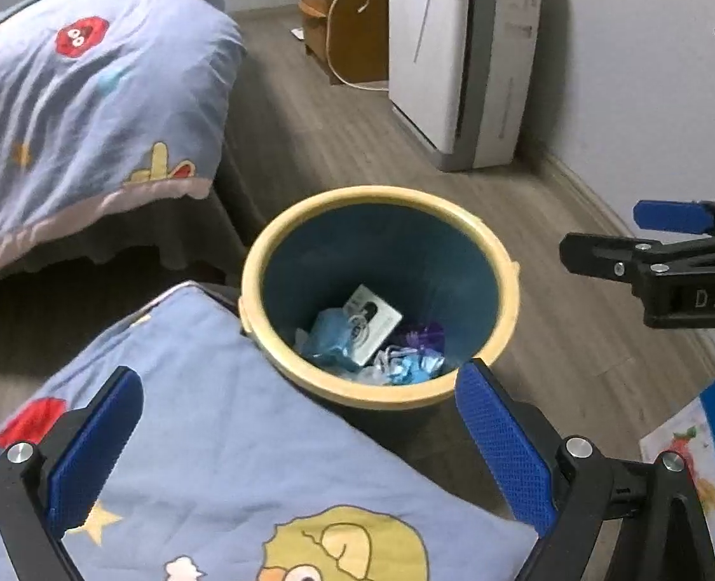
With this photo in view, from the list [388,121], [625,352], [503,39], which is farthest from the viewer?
[388,121]

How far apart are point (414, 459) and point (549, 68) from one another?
2.955 feet

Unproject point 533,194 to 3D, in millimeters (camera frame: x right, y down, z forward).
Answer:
(448, -228, 894)

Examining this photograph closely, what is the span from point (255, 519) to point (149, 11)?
0.549m

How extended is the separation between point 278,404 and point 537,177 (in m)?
0.932

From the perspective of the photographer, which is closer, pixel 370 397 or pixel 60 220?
pixel 370 397

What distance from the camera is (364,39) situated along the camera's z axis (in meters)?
1.174

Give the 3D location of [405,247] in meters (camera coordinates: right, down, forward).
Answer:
(0.060, -0.052, 0.479)

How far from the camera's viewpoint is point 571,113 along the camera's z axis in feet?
2.513

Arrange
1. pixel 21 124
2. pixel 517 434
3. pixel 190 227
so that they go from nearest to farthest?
pixel 517 434
pixel 21 124
pixel 190 227

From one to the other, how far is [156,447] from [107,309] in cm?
47.9

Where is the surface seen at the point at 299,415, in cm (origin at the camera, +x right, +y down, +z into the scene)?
(-4.3, 9.9, 29.6)

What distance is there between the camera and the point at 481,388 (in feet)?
0.342

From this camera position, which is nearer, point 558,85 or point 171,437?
point 171,437

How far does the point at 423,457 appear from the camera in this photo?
1.650 feet

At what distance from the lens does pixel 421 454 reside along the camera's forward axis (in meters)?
0.506

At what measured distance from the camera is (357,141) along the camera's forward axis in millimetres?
1021

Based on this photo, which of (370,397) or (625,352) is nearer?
(370,397)

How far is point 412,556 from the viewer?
0.229 m

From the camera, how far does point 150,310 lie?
35.3 cm

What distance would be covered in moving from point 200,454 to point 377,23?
137.3cm

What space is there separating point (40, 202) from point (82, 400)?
26.4cm

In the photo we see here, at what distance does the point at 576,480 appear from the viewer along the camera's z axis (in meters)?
0.064
